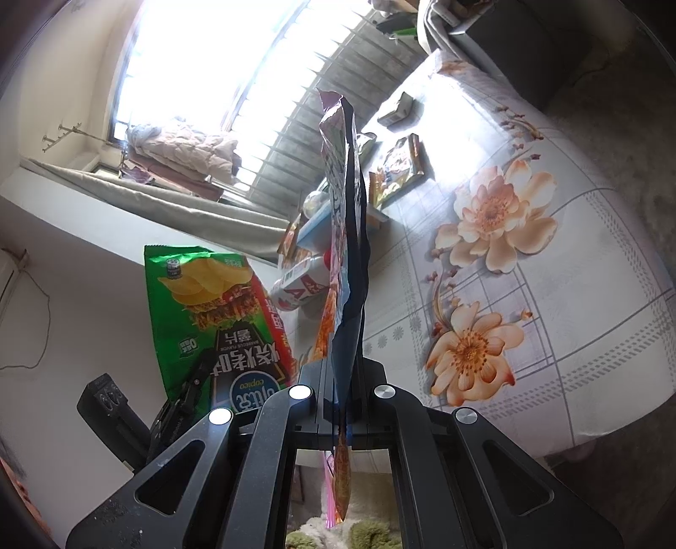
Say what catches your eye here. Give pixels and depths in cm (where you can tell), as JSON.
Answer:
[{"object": "pink snack bag", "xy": [344, 220]}, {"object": "floral tablecloth", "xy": [549, 275], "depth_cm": 13.4}]

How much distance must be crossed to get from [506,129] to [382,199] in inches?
7.77

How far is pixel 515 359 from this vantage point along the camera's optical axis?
13.9cm

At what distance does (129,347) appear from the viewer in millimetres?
934

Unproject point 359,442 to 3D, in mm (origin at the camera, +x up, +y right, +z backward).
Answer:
(-51, 5, -68)

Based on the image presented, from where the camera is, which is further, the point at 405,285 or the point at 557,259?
the point at 405,285

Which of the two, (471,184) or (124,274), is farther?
(124,274)

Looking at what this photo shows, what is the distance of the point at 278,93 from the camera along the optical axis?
5.312ft

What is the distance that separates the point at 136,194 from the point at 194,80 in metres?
1.168

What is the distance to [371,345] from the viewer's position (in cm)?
27.7

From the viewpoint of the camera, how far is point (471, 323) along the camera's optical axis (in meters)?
0.180

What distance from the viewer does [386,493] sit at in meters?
0.179

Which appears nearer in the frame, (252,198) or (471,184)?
(471,184)

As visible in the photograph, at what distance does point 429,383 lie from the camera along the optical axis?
0.639 ft

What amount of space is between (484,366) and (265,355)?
8.58 inches

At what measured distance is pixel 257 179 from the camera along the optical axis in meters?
2.203

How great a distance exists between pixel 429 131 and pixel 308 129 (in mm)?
1919

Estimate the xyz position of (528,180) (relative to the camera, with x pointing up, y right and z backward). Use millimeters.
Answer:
(78, 148, -160)
